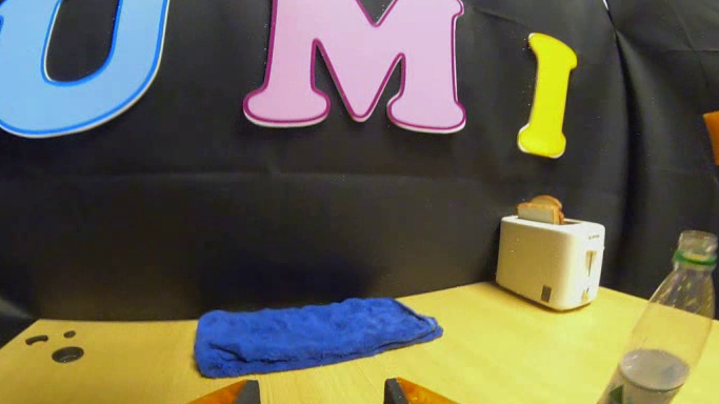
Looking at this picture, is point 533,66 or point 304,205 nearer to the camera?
point 304,205

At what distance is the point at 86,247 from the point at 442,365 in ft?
1.761

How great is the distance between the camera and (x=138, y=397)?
259 mm

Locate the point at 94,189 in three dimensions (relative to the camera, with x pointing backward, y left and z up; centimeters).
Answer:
(-35.7, 35.9, 2.9)

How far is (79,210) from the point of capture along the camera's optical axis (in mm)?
355

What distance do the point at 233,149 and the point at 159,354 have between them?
0.345 meters

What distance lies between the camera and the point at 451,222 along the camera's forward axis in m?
0.574

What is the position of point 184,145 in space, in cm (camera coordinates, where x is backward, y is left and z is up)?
(-39.8, 22.8, 9.0)

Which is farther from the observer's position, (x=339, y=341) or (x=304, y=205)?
(x=304, y=205)

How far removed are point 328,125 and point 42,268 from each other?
0.525 metres

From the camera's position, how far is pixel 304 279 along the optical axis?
0.507 meters

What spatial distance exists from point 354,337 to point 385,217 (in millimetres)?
214

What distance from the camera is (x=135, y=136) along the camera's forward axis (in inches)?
14.41

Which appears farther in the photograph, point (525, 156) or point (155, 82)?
point (525, 156)

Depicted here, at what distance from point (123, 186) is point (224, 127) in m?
0.168

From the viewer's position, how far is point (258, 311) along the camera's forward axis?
0.482 metres

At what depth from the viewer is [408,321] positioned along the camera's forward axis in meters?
0.448

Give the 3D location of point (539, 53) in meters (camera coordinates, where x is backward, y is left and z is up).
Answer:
(-0.565, -0.382, 0.355)

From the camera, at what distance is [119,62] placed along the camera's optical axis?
0.321 m

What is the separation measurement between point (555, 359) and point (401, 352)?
217 mm

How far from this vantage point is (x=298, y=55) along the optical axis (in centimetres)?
42.4
